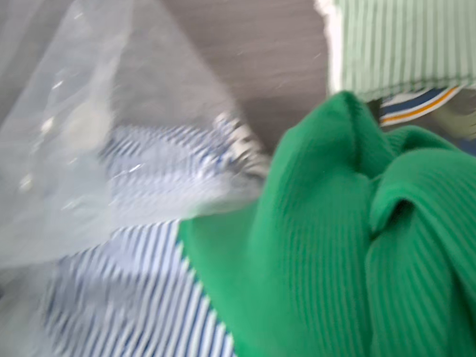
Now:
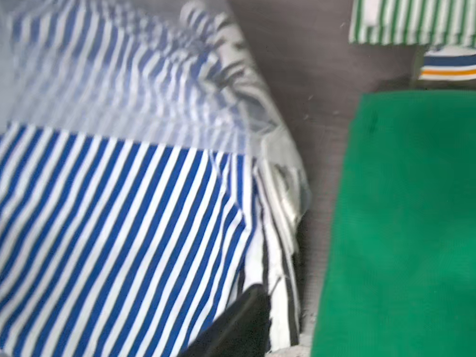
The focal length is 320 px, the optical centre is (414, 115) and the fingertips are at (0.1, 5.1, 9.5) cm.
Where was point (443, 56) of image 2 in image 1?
[396, 103]
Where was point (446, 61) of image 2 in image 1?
[398, 107]
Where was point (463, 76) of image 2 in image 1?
[414, 115]
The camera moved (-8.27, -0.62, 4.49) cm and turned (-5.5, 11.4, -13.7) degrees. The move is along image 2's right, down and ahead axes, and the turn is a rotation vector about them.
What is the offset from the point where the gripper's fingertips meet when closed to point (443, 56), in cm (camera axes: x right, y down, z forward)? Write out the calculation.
In image 1: (396, 103)
Lens distortion: small
With the camera's turn undone = (396, 103) rotated by (5.5, -11.4, 13.7) degrees = (338, 59)
Parallax in x = 338 - 443 = -105 px
Pixels from centre = 338 - 414 = -76 px
Depth = (focal length · move right - pixels from centre · move ahead) / parallax = (320 · (-8.27) - (-76) · 4.49) / (-105) = (-2646.4 - (-341.24)) / (-105) = -2305.16 / (-105) = 22.0 cm
Right of the camera ≈ 2.0 cm
Down from the camera ≈ -3.8 cm
From the fingertips = (right, down, depth) - fingertips = (2.0, -3.8, 22.0) - (0.1, 5.1, 9.5) = (1.9, -8.9, 12.5) cm
Is that point where the fingertips would close? no
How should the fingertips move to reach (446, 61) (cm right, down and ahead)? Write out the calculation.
In image 1: (398, 107)
Lens distortion: small
With the camera's turn undone = (398, 107) rotated by (5.5, -11.4, 13.7) degrees = (339, 64)
Parallax in x = 339 - 446 = -107 px
Pixels from centre = 339 - 414 = -75 px
Depth = (focal length · move right - pixels from centre · move ahead) / parallax = (320 · (-8.27) - (-75) · 4.49) / (-107) = (-2646.4 - (-336.75)) / (-107) = -2309.65 / (-107) = 21.6 cm
Right of the camera ≈ 2.2 cm
Down from the camera ≈ -3.4 cm
From the fingertips = (right, down, depth) - fingertips = (2.2, -3.4, 21.6) - (0.1, 5.1, 9.5) = (2.1, -8.5, 12.1) cm
Is that point where the fingertips would close? no
